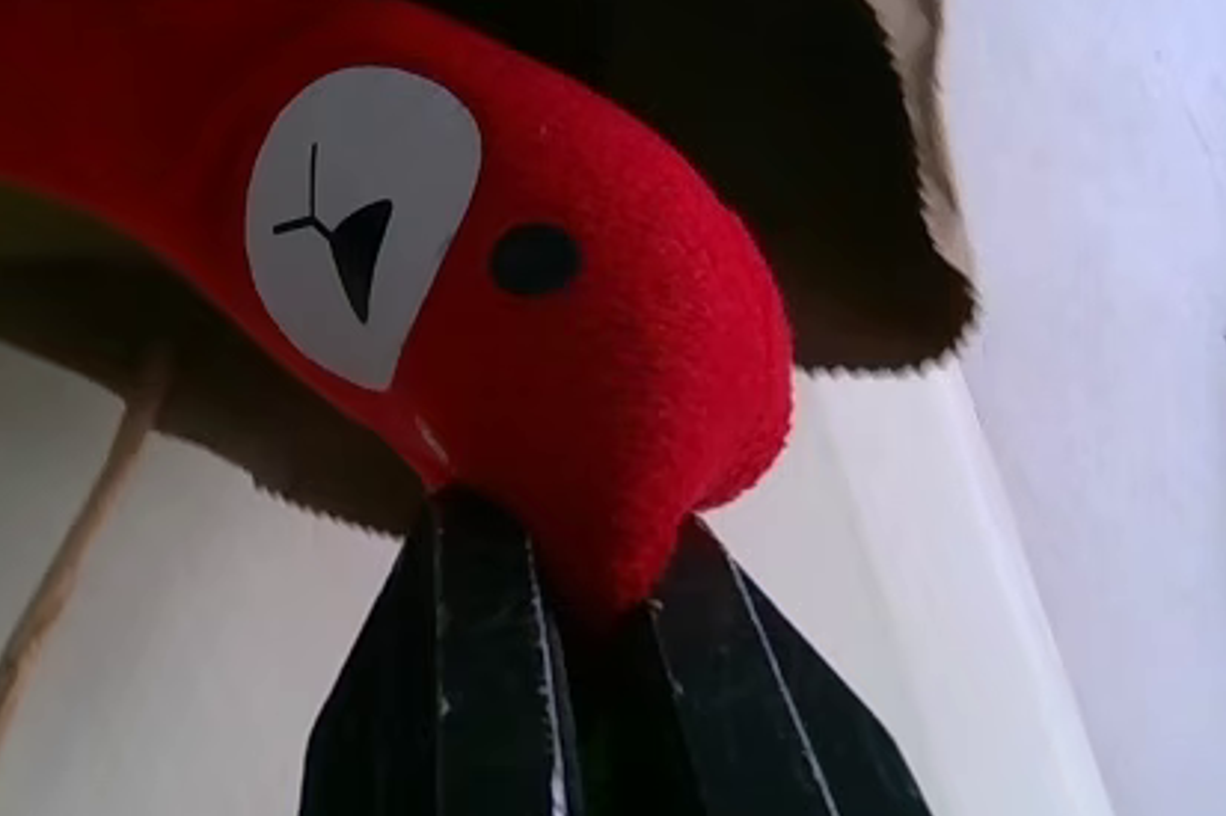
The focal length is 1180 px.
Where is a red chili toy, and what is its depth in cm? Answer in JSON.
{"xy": [414, 238], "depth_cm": 9.4}
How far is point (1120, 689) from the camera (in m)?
0.33
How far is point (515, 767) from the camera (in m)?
0.06
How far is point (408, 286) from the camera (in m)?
0.09
